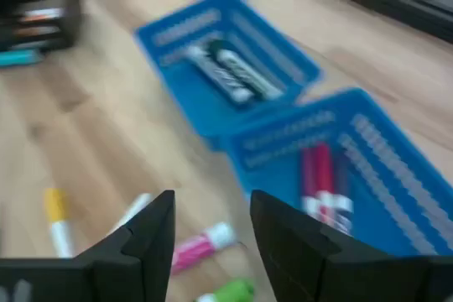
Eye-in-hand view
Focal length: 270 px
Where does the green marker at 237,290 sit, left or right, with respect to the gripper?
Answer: Right.
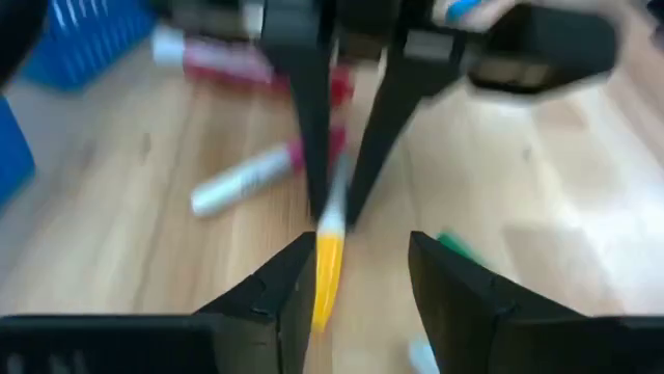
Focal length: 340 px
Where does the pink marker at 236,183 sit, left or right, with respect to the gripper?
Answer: Left.
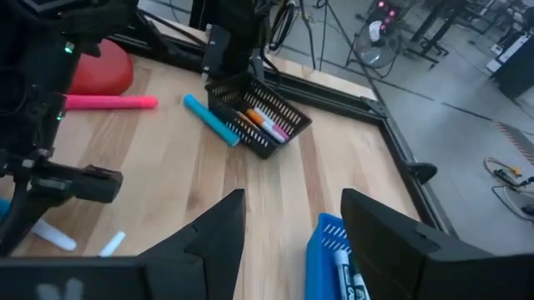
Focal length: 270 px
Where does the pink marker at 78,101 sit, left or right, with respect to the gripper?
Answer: Left.
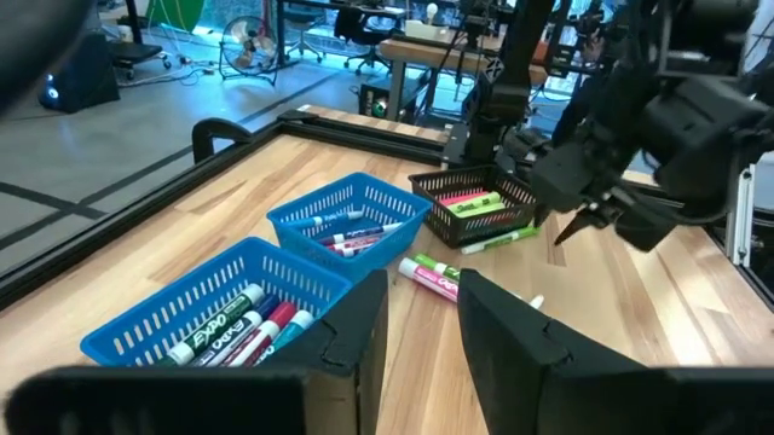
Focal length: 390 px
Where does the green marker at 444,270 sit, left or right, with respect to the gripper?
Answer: Right.
